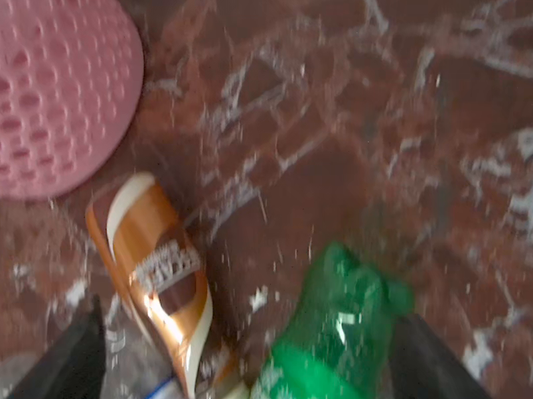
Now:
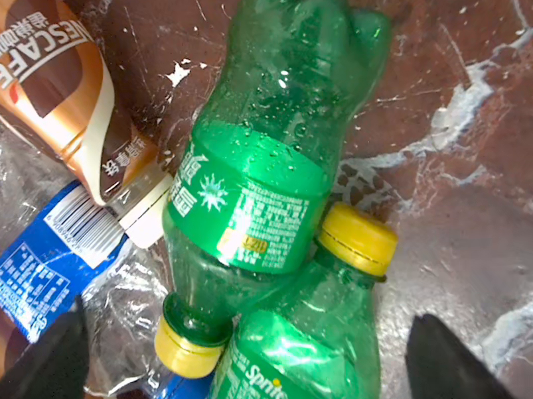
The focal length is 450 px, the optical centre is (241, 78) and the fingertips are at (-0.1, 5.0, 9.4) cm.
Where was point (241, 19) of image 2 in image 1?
[312, 273]
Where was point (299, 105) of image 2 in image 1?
[349, 344]
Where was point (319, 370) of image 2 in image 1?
out of view
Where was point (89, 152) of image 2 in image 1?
[191, 354]
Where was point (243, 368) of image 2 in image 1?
out of view
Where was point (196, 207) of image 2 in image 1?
out of view
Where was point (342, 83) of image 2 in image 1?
[379, 333]
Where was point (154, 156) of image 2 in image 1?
[233, 366]
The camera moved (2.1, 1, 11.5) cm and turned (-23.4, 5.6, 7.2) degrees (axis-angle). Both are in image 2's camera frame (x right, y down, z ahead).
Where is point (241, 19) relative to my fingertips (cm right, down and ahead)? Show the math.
Same point in image 1: (312, 273)
Lens distortion: small, but non-square pixels can throw off triangulation
Depth by eye ≈ 17.6 cm
Right of the camera = (x − centre x) × depth ÷ focal length = (241 − 241) × 17.6 ÷ 450 = 0.0 cm
Down from the camera = (y − centre y) × depth ÷ focal length = (19 − 78) × 17.6 ÷ 450 = -2.3 cm
From the fingertips = (right, down, depth) − fingertips = (0.0, -2.3, 17.6) − (-0.1, 5.0, 9.4) = (0.1, -7.3, 8.2) cm
Between the fingers? no
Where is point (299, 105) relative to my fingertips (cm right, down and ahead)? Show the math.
Same point in image 1: (349, 344)
Lens distortion: small, but non-square pixels can throw off triangulation
Depth by eye ≈ 16.2 cm
Right of the camera = (x − centre x) × depth ÷ focal length = (299 − 241) × 16.2 ÷ 450 = 2.1 cm
Down from the camera = (y − centre y) × depth ÷ focal length = (105 − 78) × 16.2 ÷ 450 = 1.0 cm
From the fingertips = (right, down, depth) − fingertips = (2.1, 1.0, 16.2) − (-0.1, 5.0, 9.4) = (2.2, -4.0, 6.8) cm
Between the fingers? no
